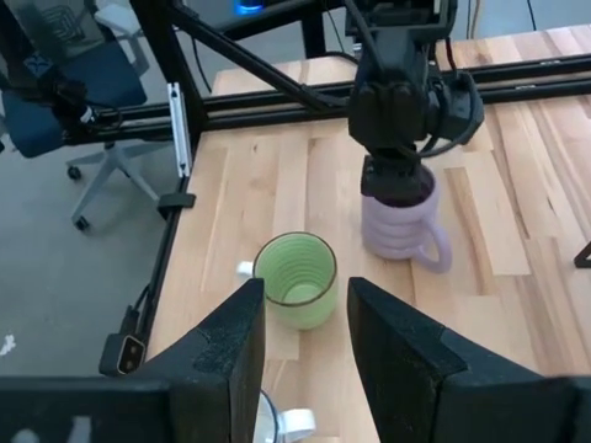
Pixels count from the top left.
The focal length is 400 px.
At what distance from the camera does the ribbed lilac mug at (402,227) appear? -> 18.1 inches
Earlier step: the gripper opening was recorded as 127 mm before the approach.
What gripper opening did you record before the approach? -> The gripper opening I recorded was 127 mm.
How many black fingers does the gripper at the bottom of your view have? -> Two fingers
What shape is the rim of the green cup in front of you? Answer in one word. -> Round
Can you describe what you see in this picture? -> Your two dark gripper fingers are over a wooden table with several mugs on it, while another dark robot arm reaches to a mug and an office chair stands on the grey floor to the left.
